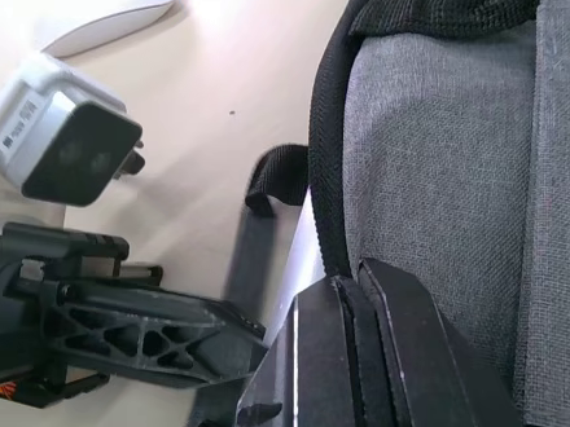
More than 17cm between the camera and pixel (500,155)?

Nope.

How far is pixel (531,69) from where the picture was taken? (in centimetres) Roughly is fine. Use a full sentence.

In this image, the depth of pixel (531,69) is roughly 12cm.

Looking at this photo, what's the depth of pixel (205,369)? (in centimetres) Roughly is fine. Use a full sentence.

The distance from the camera to pixel (205,369) is 16cm.

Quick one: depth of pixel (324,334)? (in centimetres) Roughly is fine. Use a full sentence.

The camera sees pixel (324,334) at a depth of 7cm.

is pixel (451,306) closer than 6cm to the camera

Nope.

